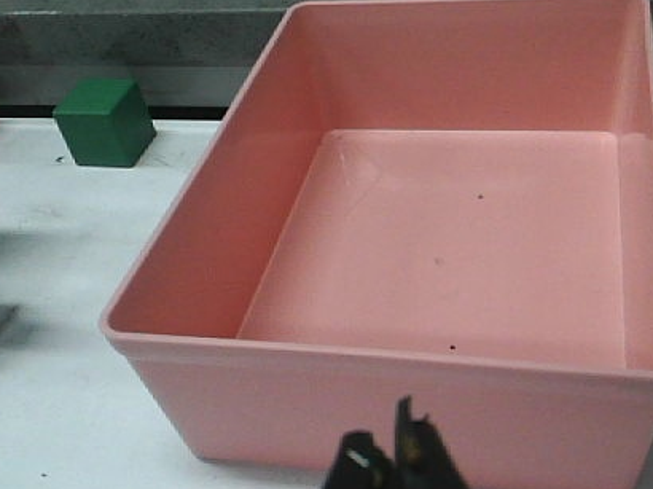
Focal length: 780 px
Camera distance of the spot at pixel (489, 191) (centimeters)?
52.7
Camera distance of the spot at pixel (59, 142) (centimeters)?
66.6
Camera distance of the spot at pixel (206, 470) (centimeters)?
39.9
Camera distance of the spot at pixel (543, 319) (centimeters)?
43.4
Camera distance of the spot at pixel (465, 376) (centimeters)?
30.1
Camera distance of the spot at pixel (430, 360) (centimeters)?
29.9
